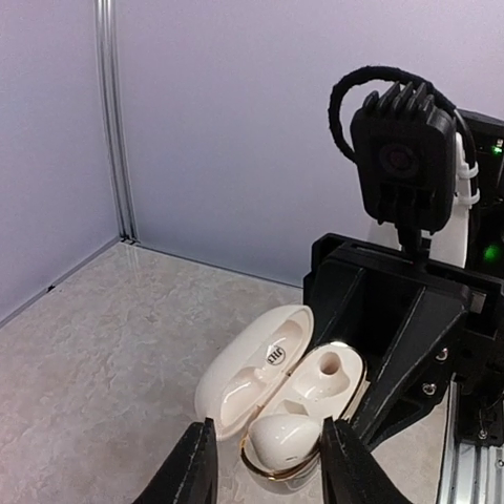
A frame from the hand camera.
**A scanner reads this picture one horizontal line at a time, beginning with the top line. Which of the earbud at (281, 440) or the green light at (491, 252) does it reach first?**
The green light.

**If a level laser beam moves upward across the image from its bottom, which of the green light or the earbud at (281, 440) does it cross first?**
The earbud.

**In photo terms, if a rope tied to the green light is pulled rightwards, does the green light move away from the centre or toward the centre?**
Away from the centre.

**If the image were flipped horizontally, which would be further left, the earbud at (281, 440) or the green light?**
The green light.

